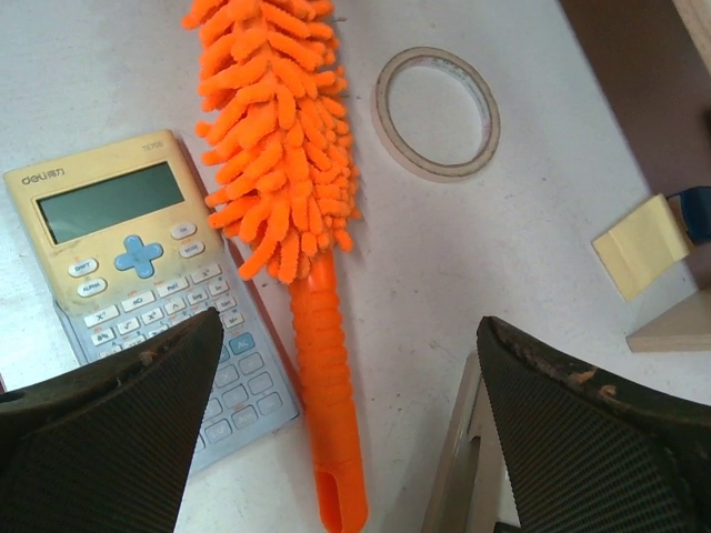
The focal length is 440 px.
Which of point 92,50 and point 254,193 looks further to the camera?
point 92,50

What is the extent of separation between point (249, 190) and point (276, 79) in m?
0.05

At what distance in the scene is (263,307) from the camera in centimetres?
23.5

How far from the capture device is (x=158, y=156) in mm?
219

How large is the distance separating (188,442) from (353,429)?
10.2 centimetres

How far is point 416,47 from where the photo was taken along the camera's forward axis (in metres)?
0.30

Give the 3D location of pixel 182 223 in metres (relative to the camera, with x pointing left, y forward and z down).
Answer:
(0.084, 0.215, -0.023)

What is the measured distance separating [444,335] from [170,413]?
0.616 feet

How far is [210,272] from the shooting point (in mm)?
214

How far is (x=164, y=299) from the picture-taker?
0.21 metres

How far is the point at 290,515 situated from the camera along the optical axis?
0.22 meters

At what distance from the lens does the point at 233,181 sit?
0.655 feet

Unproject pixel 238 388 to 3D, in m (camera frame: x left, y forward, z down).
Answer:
(0.055, 0.207, 0.055)

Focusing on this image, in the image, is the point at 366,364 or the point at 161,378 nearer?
the point at 161,378

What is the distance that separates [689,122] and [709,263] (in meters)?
0.13

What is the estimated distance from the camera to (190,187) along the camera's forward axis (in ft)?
0.73

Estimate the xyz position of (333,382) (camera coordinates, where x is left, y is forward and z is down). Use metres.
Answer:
(0.009, 0.203, 0.051)

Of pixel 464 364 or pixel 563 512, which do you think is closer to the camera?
pixel 563 512

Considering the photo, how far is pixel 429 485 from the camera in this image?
0.802ft

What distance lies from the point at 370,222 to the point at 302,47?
103 mm

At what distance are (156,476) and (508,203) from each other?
268 mm

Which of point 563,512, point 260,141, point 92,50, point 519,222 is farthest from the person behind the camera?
point 519,222

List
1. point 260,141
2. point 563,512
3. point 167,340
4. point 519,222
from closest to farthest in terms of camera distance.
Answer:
point 563,512 → point 167,340 → point 260,141 → point 519,222
